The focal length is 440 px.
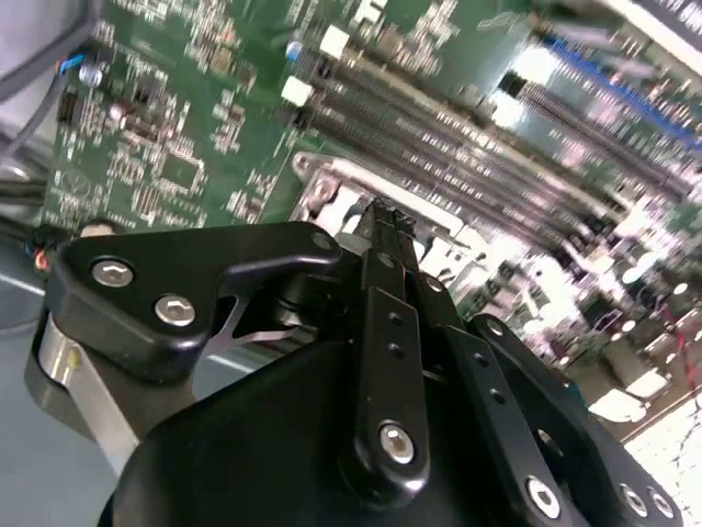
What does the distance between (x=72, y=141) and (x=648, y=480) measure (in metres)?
0.221

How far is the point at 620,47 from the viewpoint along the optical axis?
0.352 feet

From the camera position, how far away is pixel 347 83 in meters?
0.163

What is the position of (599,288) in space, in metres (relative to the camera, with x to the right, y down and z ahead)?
(0.126, 0.014, 0.218)

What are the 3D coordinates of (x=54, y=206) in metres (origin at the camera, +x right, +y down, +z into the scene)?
(-0.136, -0.025, 0.198)

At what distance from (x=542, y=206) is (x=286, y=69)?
0.123 m

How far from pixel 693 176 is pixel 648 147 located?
2.7 cm

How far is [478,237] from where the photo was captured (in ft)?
0.661

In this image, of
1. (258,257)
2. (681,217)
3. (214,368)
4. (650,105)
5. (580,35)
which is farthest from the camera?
(214,368)

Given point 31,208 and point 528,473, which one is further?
point 31,208

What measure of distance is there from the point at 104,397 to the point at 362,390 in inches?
1.57

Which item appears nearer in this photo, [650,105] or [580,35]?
[580,35]

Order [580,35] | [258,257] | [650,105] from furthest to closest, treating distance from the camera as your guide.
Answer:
1. [650,105]
2. [580,35]
3. [258,257]

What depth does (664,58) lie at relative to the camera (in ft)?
0.324

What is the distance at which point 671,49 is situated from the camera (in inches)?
3.82

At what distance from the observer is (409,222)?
16.0 centimetres

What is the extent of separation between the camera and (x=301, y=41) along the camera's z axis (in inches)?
6.29

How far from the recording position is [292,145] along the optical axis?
7.13 inches

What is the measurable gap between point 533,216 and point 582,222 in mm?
22

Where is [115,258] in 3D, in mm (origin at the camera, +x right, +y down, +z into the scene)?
(-41, 0, 75)

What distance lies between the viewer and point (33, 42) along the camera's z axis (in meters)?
0.174

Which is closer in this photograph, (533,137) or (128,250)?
(128,250)

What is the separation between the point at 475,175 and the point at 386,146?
0.040 metres
